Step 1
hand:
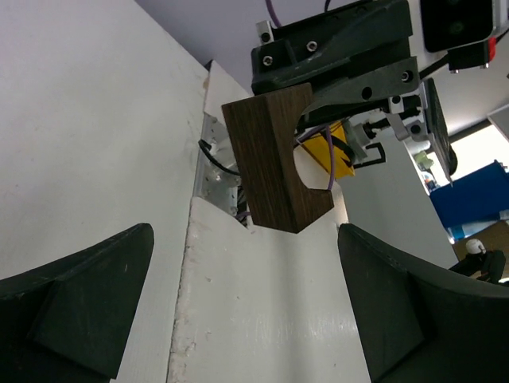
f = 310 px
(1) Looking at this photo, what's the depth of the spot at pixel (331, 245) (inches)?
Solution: around 32.9 inches
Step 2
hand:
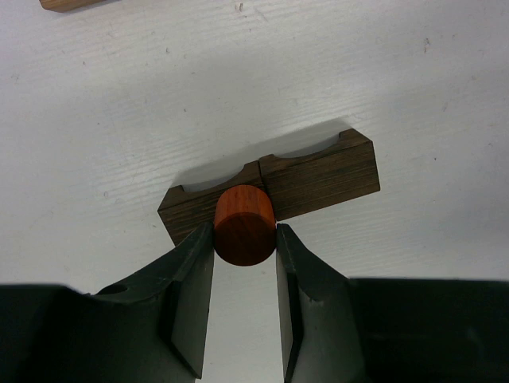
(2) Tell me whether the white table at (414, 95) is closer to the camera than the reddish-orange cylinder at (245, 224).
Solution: nope
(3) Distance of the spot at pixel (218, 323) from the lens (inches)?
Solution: around 9.7 inches
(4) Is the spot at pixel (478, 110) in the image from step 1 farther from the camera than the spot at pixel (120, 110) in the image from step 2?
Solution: yep
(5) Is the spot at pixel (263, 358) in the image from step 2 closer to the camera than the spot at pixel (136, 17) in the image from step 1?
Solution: yep
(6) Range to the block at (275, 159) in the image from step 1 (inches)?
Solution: around 5.8 inches
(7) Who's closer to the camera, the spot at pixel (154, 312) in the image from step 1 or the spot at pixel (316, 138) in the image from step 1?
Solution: the spot at pixel (154, 312) in the image from step 1
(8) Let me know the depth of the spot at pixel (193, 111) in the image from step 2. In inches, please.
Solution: around 7.1 inches
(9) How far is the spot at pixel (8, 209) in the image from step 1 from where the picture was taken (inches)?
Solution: around 11.0 inches
